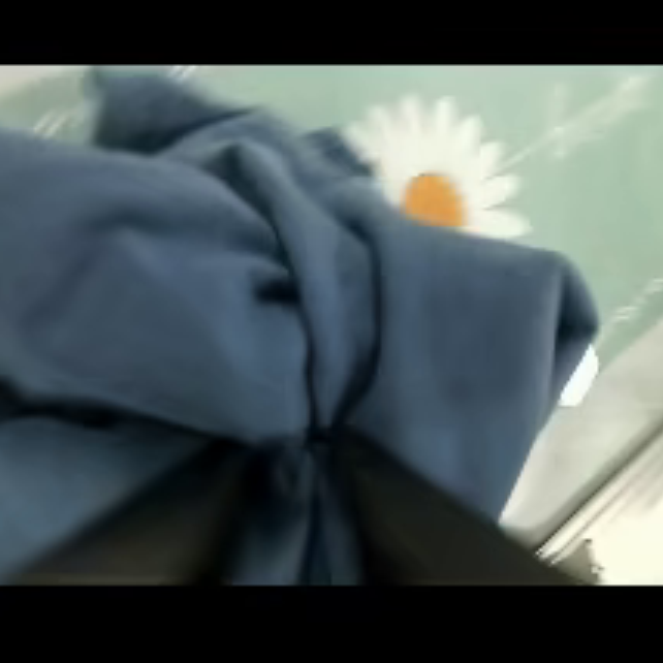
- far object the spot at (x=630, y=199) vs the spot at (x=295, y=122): the spot at (x=630, y=199)
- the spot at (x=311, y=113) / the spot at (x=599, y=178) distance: 19.7 centimetres
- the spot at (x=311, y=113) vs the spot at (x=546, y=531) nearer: the spot at (x=311, y=113)
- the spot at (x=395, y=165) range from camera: 38.0 centimetres
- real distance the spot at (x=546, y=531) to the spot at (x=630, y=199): 20.9 centimetres
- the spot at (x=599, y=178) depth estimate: 45.5 centimetres
